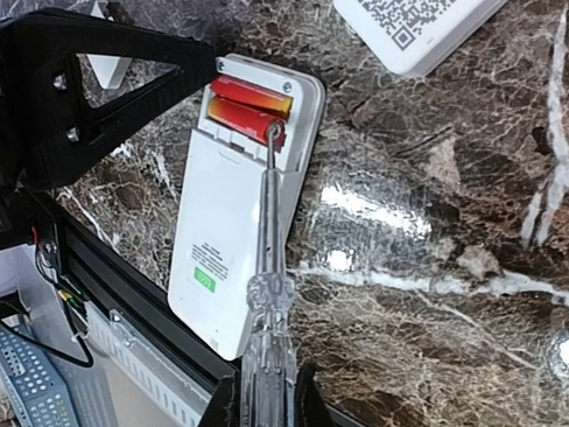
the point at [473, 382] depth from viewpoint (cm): 13.0
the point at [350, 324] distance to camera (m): 0.161
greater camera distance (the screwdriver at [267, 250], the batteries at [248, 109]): batteries
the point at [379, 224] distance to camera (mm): 142
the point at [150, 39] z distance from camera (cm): 13.2
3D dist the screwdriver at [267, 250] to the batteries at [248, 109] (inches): 2.6
